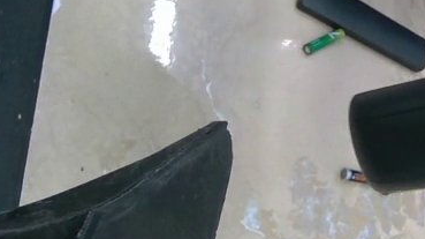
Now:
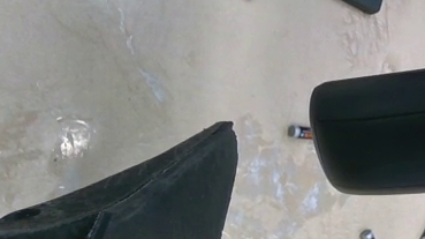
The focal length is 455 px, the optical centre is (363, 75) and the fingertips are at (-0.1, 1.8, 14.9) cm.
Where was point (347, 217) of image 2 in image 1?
out of view
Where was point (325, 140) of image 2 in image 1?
[361, 141]
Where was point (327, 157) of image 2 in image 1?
[364, 159]
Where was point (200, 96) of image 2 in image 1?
[264, 136]
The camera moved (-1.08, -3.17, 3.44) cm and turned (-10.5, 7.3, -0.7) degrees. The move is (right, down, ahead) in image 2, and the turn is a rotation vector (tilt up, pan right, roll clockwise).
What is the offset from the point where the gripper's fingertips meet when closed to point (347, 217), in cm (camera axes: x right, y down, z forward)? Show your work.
In image 1: out of view, so can't triangulate
Estimated depth ≈ 38.3 cm
Right of the camera = (x − centre x) × depth / focal length = (347 − 363) × 38.3 / 455 = -1.3 cm
Down from the camera = (y − centre y) × depth / focal length = (217 − 75) × 38.3 / 455 = 12.0 cm
From the fingertips = (right, down, depth) − fingertips = (-1.3, 12.0, 38.3) − (-0.1, 1.8, 14.9) = (-1.2, 10.2, 23.4) cm
If I closed now, would that point be between the fingertips? no
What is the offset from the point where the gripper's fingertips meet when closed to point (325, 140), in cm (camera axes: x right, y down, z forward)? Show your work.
In image 1: (361, 141)
Lens distortion: small
With the camera's turn undone = (361, 141) rotated by (10.5, -7.3, 0.7) degrees = (303, 57)
Parallax in y = 57 − 140 = -83 px
Pixels from centre = 57 − 75 = -18 px
Depth = (focal length × move down − pixels from centre × move ahead) / parallax = (455 × (-3.17) − (-18) × 3.44) / (-83) = (-1442.35 − (-61.92)) / (-83) = -1380.43 / (-83) = 16.6 cm
Right of the camera = (x − centre x) × depth / focal length = (325 − 363) × 16.6 / 455 = -1.4 cm
Down from the camera = (y − centre y) × depth / focal length = (140 − 75) × 16.6 / 455 = 2.4 cm
From the fingertips = (right, down, depth) − fingertips = (-1.4, 2.4, 16.6) − (-0.1, 1.8, 14.9) = (-1.3, 0.6, 1.7) cm
If I closed now, would that point be between the fingertips? maybe
